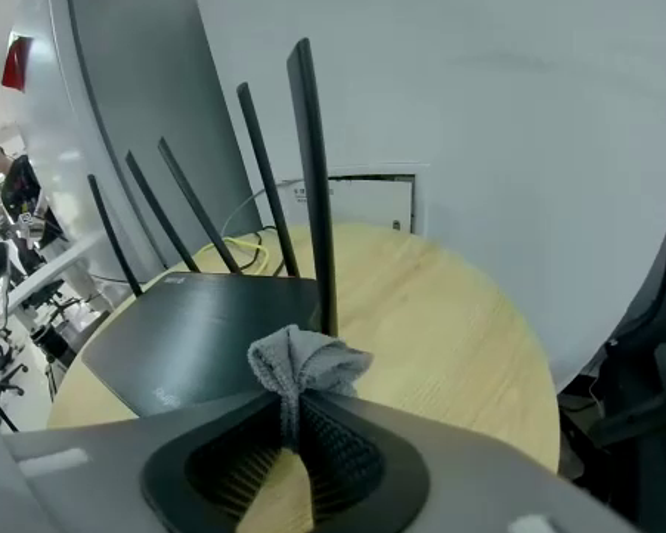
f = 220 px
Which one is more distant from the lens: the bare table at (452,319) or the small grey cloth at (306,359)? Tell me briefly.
I'd go with the bare table.

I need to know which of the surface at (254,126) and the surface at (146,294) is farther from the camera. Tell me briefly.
I'd go with the surface at (146,294).

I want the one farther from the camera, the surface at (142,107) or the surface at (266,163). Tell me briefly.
The surface at (142,107), by depth.

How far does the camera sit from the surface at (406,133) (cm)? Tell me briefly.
Approximately 32.9 centimetres.

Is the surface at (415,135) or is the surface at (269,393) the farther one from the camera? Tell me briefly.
The surface at (415,135) is farther.

